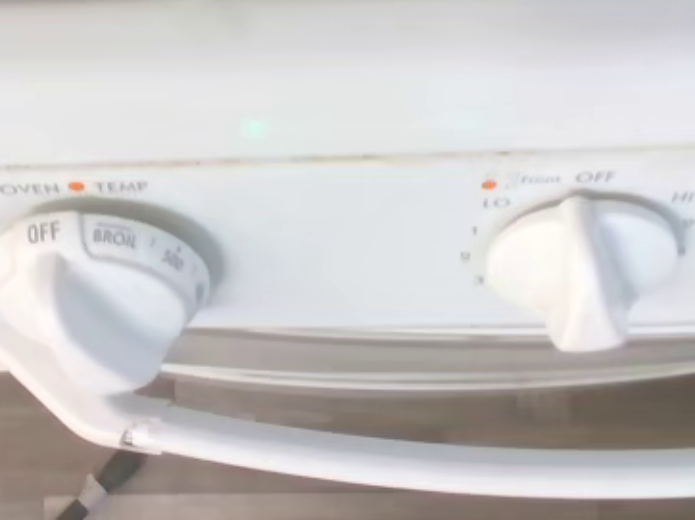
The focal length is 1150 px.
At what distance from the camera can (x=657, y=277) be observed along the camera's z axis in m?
0.317

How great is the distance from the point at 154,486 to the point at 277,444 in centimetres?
82.0

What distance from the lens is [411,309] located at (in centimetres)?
34.6

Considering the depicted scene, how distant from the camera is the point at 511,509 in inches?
46.66

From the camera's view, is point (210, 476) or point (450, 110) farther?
point (210, 476)

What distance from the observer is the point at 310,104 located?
0.852 feet

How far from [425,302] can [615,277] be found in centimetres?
5.9

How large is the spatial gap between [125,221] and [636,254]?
0.133 metres

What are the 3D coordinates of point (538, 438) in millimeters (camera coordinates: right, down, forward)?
(193, 180, 1199)

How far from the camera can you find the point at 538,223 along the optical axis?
297 millimetres

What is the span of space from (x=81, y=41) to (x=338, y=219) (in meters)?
0.086

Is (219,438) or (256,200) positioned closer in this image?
(256,200)

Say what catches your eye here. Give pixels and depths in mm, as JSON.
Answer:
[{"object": "burner knob", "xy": [586, 265], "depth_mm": 289}, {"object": "oven knob", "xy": [89, 288], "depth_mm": 289}]

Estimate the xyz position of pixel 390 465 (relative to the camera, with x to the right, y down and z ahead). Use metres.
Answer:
(0.014, 0.069, 0.396)

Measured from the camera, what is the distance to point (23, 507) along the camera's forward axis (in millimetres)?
1183

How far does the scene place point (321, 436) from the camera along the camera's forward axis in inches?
15.88

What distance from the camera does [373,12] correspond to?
0.256 meters

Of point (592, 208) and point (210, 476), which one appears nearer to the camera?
point (592, 208)
